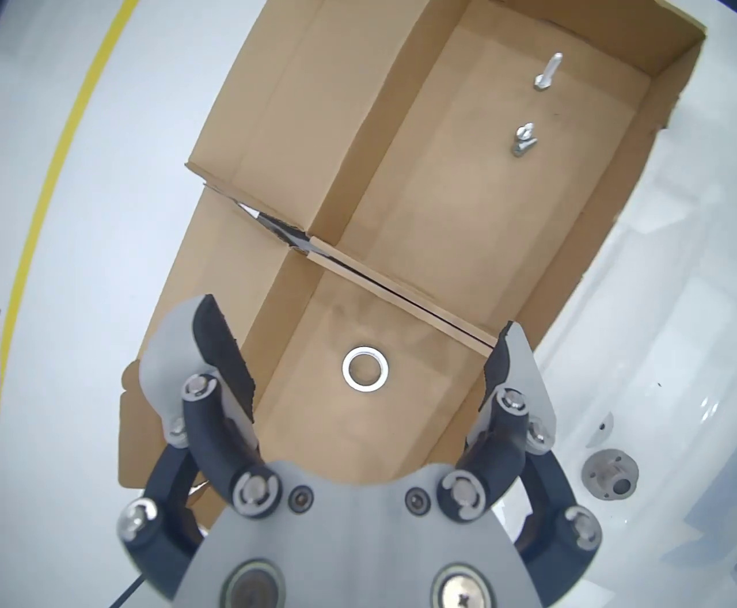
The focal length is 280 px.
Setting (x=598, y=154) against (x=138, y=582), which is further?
(x=138, y=582)

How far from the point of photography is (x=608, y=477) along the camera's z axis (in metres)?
0.254

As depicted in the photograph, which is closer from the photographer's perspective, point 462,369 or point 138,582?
point 462,369

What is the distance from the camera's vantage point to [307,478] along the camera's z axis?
0.204 ft

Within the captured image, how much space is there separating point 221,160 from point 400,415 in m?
0.383

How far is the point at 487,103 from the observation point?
0.267 m

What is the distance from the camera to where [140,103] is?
1.097 meters

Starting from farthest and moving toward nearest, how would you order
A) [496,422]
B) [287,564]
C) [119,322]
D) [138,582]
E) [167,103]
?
[119,322] > [167,103] > [138,582] > [496,422] > [287,564]

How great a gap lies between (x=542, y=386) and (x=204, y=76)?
152.5cm

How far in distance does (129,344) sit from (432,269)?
57.44 inches

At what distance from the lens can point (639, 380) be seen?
0.854 feet

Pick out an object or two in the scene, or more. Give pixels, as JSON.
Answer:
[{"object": "boxed ring", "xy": [367, 369]}]

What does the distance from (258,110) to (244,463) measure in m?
0.411

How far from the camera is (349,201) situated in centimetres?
27.7

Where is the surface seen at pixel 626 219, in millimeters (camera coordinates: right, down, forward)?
(264, -87, 255)

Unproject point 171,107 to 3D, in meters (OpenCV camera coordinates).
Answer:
(-0.781, -0.830, 1.080)

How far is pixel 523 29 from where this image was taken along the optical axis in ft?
0.833

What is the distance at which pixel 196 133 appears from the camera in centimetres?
107.4
